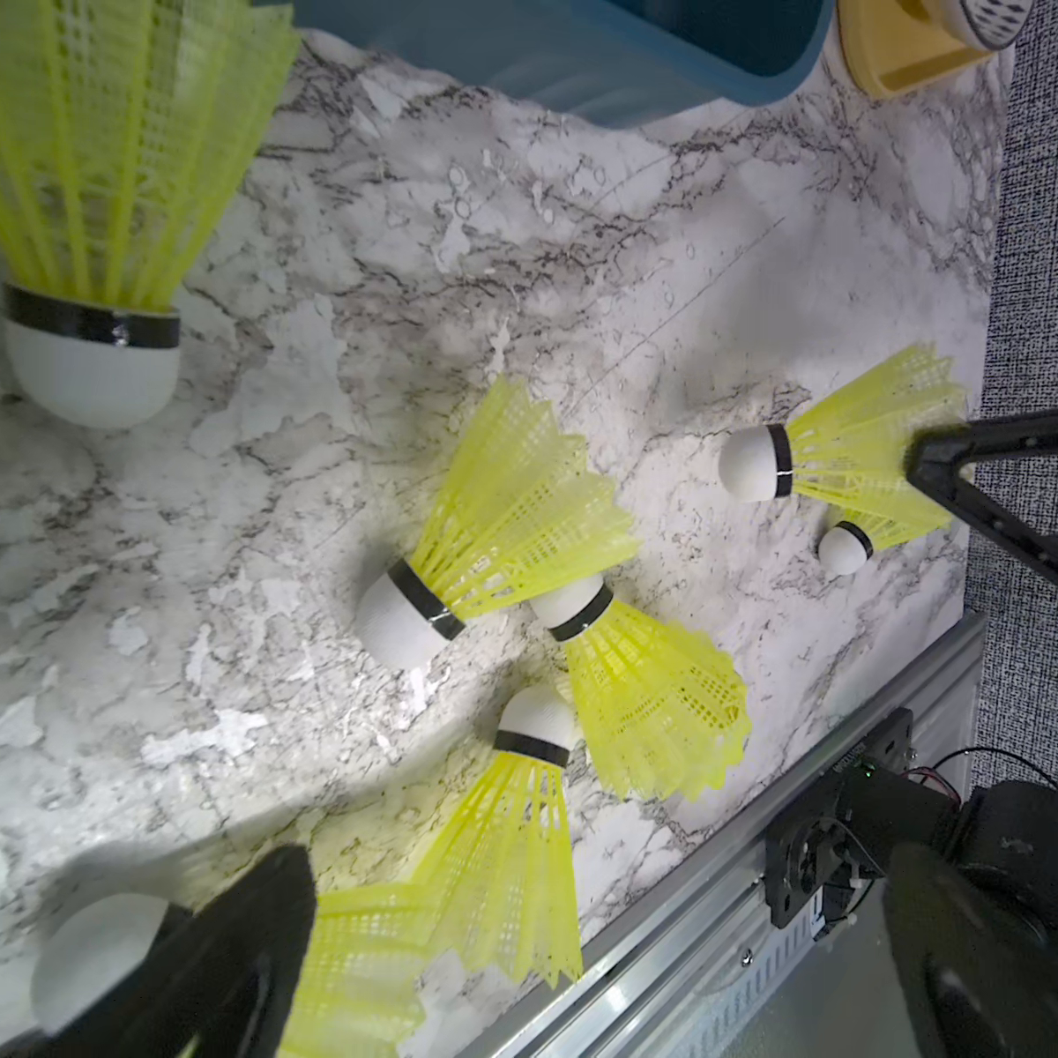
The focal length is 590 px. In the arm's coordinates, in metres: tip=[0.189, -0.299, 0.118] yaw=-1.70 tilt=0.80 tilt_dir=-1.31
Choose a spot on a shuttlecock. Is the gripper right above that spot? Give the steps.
Shuttlecock: at (97, 112)
Spot straight below the gripper: (334, 673)
Offset right in the picture ≈ -0.043 m
Offset up in the picture ≈ 0.111 m
Picture right, in the arm's axes = (cos(yaw), sin(yaw)) = (cos(-1.70), sin(-1.70)) = (-0.129, -0.992)
Picture up, in the arm's axes = (-sin(yaw), cos(yaw)) = (0.992, -0.129)
Move = offset right × picture right + offset up × picture up = -0.043 × (-0.129, -0.992) + 0.111 × (0.992, -0.129) = (0.116, 0.028) m
New position = tip + move = (0.189, -0.299) + (0.116, 0.028) = (0.305, -0.271) m
Distance to move = √(0.116² + 0.028²) = 0.119 m
Lined up (within 0.02 m)? 0.119 ≥ 0.02, so no
